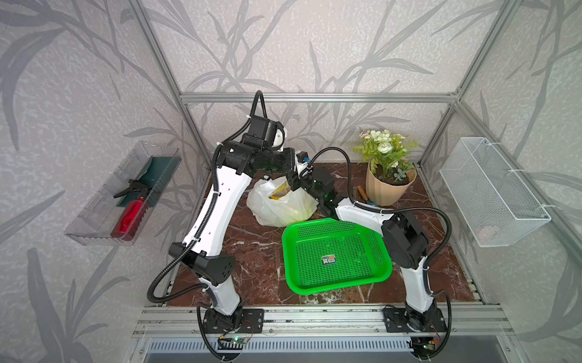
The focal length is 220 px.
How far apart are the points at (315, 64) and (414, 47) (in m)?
0.37
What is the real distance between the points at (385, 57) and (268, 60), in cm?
45.3
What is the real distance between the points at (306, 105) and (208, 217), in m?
0.73
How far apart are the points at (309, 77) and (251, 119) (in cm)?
50.4
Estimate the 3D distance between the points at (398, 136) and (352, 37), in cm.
40.0
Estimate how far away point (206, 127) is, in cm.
109.2
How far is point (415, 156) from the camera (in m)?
1.25
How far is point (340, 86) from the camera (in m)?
0.95
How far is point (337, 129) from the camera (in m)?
1.11
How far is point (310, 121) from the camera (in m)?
1.08
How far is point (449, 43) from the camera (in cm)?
81.8
